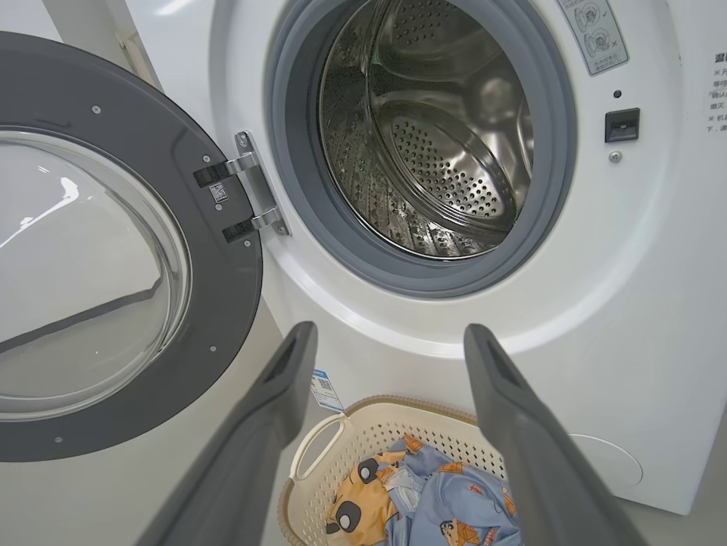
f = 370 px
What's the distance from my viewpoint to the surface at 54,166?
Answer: Somewhere near 36 centimetres.
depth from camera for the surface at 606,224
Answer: The depth is 29 centimetres.
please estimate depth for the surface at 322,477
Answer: 49 centimetres.
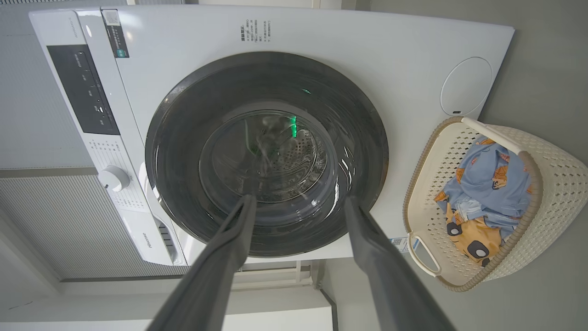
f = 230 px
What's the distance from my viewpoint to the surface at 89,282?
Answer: Somewhere near 116 centimetres.
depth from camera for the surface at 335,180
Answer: The depth is 49 centimetres.
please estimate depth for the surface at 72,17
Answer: 30 centimetres.
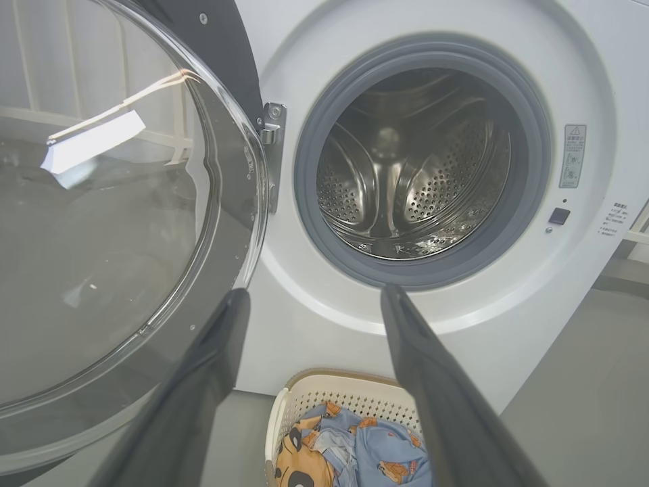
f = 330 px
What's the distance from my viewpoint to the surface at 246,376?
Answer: Somewhere near 59 centimetres.
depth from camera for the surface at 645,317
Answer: The depth is 115 centimetres.
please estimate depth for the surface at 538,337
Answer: 53 centimetres.
